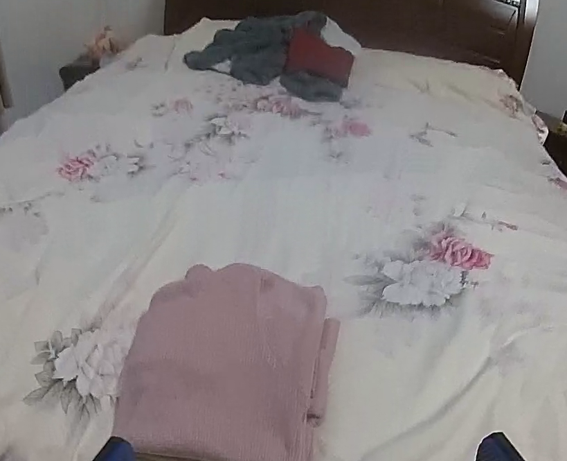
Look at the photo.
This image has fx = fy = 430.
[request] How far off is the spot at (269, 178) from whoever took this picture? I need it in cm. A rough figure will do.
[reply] 91 centimetres
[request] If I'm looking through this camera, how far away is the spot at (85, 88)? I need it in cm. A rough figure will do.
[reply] 135 centimetres
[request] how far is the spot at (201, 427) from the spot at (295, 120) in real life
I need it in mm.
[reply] 911 millimetres
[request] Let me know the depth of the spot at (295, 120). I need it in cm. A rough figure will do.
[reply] 116 centimetres
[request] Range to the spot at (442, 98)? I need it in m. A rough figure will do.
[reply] 1.45 metres
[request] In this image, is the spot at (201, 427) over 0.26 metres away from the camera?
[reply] Yes
